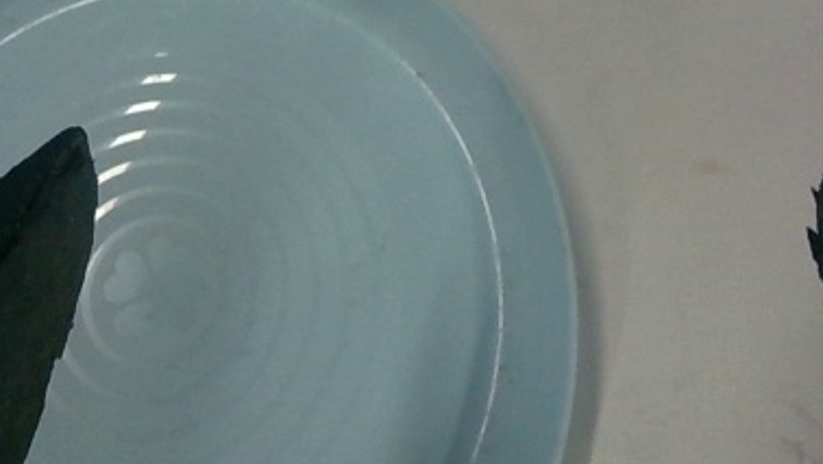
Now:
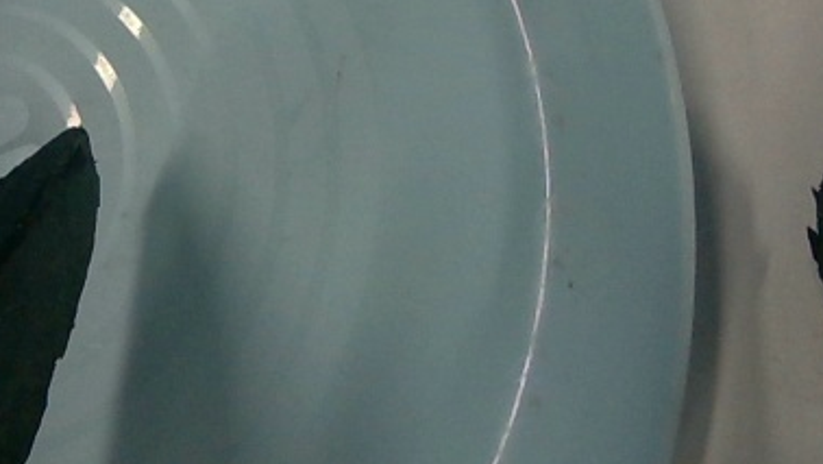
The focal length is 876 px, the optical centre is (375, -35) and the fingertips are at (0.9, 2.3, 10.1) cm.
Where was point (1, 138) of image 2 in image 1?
[175, 272]
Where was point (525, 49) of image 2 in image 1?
[492, 237]
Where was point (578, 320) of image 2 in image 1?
[513, 403]
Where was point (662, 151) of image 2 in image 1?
[563, 305]
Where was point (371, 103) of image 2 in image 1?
[399, 264]
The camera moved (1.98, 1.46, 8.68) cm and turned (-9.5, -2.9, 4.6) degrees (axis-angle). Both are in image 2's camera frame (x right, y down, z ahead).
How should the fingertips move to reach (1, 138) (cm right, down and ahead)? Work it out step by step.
Same point in image 1: (175, 272)
Lens distortion: small
Without the rotation = (175, 272) rotated by (9.5, 2.9, -4.6) degrees = (247, 127)
Parallax in x = 247 - 1 = 246 px
Pixels from centre = 247 - 375 = -128 px
Depth = (focal length × move right - pixels from centre × move ahead) / parallax = (876 × 1.98 - (-128) × 8.68) / 246 = (1734.48 - (-1111.04)) / 246 = 2845.52 / 246 = 11.6 cm
Right of the camera = (x - centre x) × depth / focal length = (1 - 375) × 11.6 / 876 = -5.0 cm
Down from the camera = (y - centre y) × depth / focal length = (138 - (-35)) × 11.6 / 876 = 2.3 cm
Offset = (right, down, depth) - fingertips = (-5.0, 2.3, 11.6) - (0.9, 2.3, 10.1) = (-5.9, 0.0, 1.5) cm
Between the fingers? no
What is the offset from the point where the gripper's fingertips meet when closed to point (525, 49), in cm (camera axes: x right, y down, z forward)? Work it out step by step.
Same point in image 1: (492, 237)
Lens distortion: small, but the point shifts too little to triangulate reliably
Estimated depth ≈ 11.5 cm
Right of the camera = (x - centre x) × depth / focal length = (525 - 375) × 11.5 / 876 = 2.0 cm
Down from the camera = (y - centre y) × depth / focal length = (49 - (-35)) × 11.5 / 876 = 1.1 cm
Offset = (right, down, depth) - fingertips = (2.0, 1.1, 11.5) - (0.9, 2.3, 10.1) = (1.1, -1.2, 1.4) cm
Between the fingers? no
